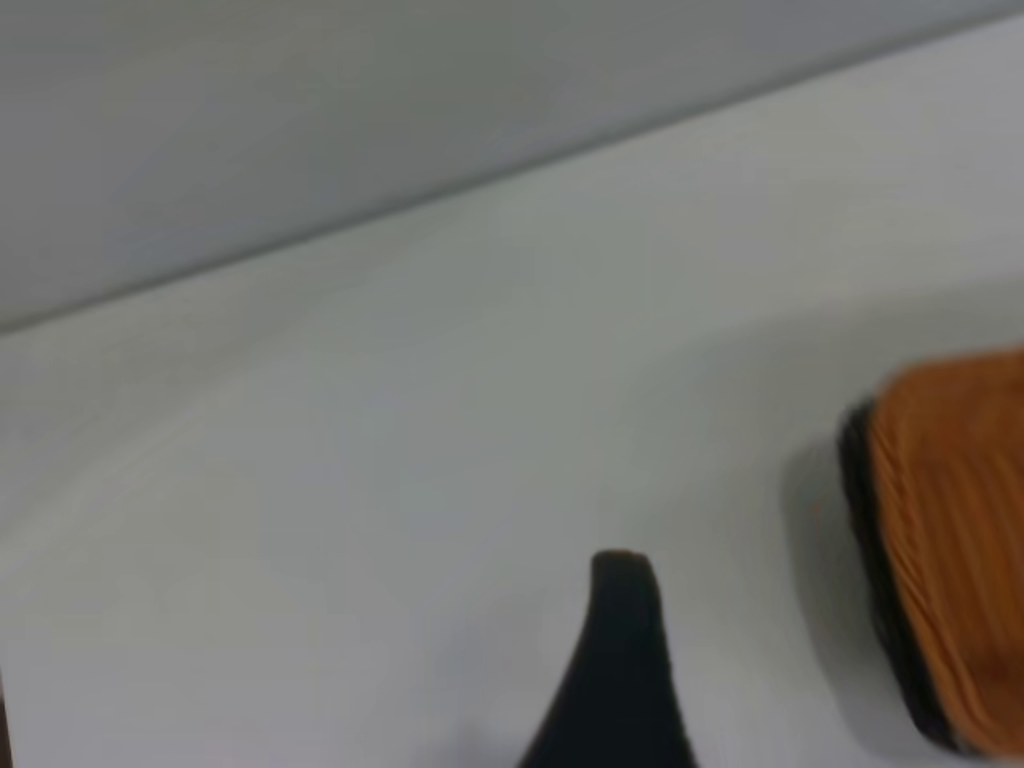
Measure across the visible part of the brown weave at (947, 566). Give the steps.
Real span ≈ 18.3 cm
Opposite edges: (947, 362), (947, 716)
Apparent span = 716 − 362 = 354 px
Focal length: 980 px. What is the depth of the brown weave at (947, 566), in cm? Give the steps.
Distance from the camera = focal length × real span / apparent span = 980 × 18.3 / 354 = 50.7 cm
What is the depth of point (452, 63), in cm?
62.5
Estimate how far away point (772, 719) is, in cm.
58.8
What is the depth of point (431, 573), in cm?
63.1
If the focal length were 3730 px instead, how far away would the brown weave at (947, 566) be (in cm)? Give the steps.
Distance from the camera = focal length × real span / apparent span = 3730 × 18.3 / 354 = 192.8 cm
